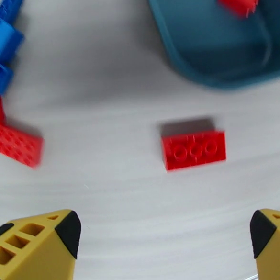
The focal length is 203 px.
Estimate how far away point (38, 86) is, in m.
0.189
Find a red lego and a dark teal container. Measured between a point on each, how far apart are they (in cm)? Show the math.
Red lego: pixel (194, 149), depth ≈ 19.5 cm
Dark teal container: pixel (229, 51), depth ≈ 20.7 cm
Offset across the image ≈ 11.9 cm
Depth offset = 20.7 − 19.5 = 1.2 cm
Distance = √(offset across the image² + depth offset²) = √(11.9² + 1.2²) = 12.0 cm
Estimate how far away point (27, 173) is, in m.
0.194
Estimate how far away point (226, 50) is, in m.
0.207
